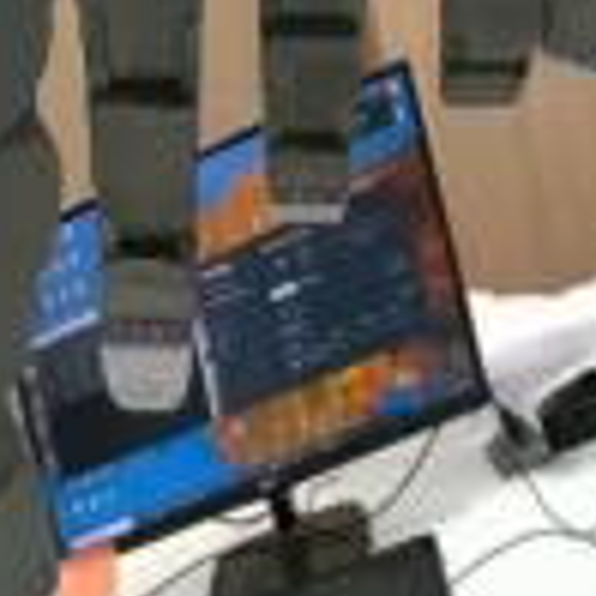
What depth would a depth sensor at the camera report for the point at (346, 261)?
996 mm.

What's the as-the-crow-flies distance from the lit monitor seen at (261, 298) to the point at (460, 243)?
1692 mm.

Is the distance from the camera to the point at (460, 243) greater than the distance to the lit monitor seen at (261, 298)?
Yes.

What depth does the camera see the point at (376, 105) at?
1006 mm.

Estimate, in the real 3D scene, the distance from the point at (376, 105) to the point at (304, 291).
189 mm.

